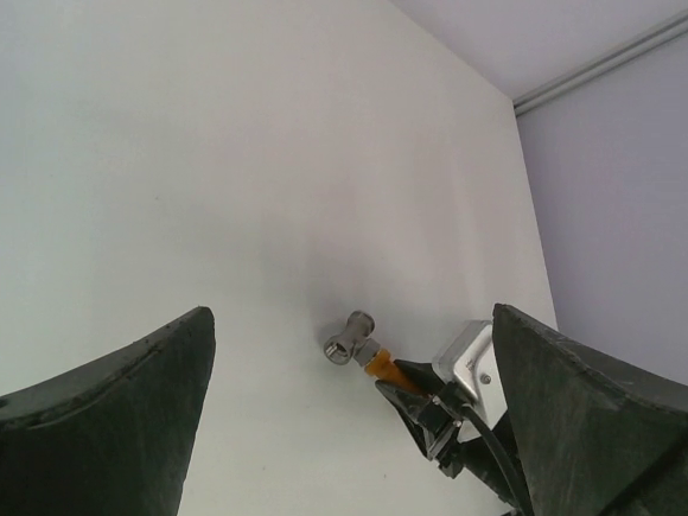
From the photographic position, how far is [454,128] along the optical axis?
27.66 inches

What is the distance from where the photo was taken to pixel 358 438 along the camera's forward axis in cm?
41.6

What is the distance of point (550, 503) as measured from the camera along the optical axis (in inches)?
4.07

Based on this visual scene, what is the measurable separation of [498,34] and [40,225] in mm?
732

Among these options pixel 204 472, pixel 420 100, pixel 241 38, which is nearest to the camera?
pixel 204 472

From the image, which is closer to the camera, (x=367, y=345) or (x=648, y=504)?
(x=648, y=504)

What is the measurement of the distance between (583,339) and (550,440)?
80.0cm

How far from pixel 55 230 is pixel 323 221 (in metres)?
0.230

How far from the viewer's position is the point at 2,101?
29.1 cm

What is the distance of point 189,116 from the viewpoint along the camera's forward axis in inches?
15.00

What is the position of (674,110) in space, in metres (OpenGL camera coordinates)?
(0.558, 0.249, -0.754)

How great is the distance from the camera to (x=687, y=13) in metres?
0.736

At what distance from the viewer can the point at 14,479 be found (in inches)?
2.48

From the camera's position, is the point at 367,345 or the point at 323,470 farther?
the point at 367,345

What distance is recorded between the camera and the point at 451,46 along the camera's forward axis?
2.527 ft

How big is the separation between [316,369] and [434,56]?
545 mm

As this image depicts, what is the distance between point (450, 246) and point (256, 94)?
0.310 m

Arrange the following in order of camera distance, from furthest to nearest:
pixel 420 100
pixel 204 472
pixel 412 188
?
1. pixel 420 100
2. pixel 412 188
3. pixel 204 472

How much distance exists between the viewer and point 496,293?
66.0 centimetres

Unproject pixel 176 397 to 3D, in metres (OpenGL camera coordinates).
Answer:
(-0.042, -0.035, -0.117)

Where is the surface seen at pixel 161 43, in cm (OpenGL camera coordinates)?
(-14.8, 17.5, -38.1)

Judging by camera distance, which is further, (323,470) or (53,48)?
(323,470)

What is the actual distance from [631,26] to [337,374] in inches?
30.52
